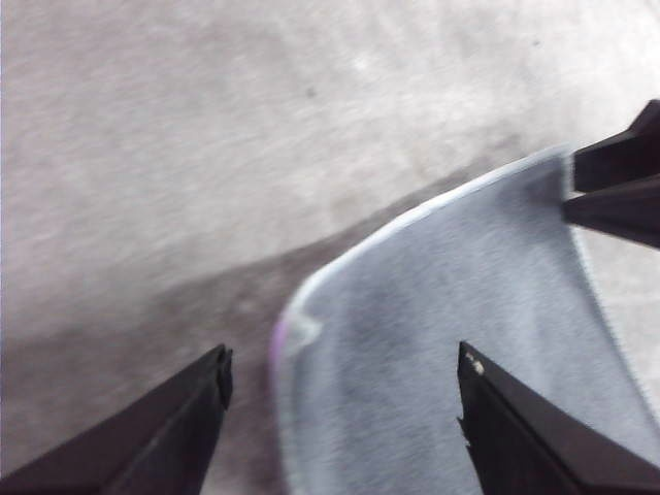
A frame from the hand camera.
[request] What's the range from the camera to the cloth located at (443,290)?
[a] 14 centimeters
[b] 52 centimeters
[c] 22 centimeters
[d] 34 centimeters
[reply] [c] 22 centimeters
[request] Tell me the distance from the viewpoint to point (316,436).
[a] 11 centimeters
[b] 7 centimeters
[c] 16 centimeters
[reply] [c] 16 centimeters
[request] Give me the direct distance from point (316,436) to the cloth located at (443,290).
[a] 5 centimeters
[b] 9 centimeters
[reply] [b] 9 centimeters
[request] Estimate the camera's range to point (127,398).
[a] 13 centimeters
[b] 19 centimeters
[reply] [a] 13 centimeters
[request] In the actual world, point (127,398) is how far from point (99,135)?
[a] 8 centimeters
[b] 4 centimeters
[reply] [a] 8 centimeters
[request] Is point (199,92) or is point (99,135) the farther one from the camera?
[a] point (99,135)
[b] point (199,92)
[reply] [b] point (199,92)
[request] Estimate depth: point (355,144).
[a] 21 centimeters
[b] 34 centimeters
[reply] [a] 21 centimeters
